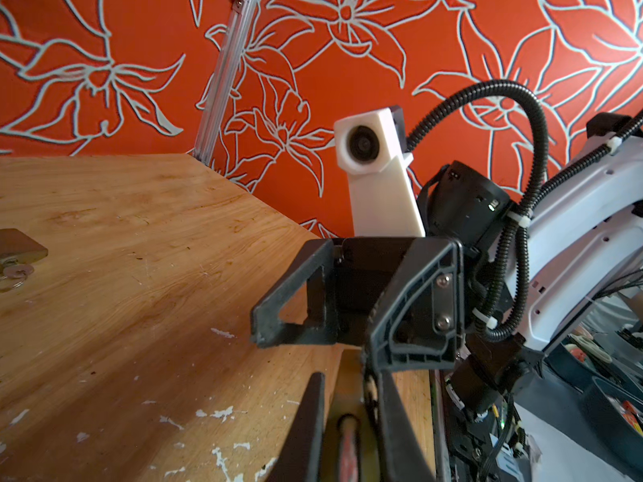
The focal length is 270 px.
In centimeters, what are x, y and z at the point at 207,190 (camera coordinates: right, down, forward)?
(-24.8, -10.6, 62.6)

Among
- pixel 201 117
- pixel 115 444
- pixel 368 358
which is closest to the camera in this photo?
pixel 368 358

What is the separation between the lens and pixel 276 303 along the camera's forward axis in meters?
0.133

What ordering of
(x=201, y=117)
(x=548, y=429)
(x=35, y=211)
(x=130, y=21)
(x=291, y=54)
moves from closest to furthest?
(x=35, y=211) → (x=548, y=429) → (x=130, y=21) → (x=291, y=54) → (x=201, y=117)

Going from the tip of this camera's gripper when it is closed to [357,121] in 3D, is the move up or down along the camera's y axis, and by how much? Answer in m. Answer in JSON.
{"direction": "up", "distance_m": 0.114}

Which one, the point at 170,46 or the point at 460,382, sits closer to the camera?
the point at 460,382

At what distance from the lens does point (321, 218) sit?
0.761m

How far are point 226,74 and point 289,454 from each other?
833mm

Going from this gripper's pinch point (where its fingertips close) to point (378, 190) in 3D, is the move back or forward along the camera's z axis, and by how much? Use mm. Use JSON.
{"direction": "forward", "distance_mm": 75}

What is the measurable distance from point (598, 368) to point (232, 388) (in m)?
0.933

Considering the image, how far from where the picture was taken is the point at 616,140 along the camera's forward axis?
0.241m

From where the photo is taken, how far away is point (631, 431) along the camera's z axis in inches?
17.97

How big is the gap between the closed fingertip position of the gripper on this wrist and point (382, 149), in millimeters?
119

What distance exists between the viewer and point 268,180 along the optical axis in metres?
0.782

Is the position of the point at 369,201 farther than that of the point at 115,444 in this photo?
No

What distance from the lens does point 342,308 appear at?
0.623 feet

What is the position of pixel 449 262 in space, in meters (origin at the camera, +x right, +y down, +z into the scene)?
(0.070, 0.011, 0.141)

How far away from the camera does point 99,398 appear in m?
0.248

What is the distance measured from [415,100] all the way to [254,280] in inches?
20.02

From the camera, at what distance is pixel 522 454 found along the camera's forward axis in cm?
38.0

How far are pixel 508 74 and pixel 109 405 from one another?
2.558 ft

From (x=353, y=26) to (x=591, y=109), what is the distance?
533mm

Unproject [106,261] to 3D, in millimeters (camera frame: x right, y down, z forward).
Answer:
(-262, 23, 362)

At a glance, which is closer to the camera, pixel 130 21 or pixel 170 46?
pixel 130 21

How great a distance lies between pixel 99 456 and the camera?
22.1cm

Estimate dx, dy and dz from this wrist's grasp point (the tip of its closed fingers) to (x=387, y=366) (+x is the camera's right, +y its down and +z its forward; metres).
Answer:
(0.018, -0.002, 0.010)

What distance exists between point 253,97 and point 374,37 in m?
0.338
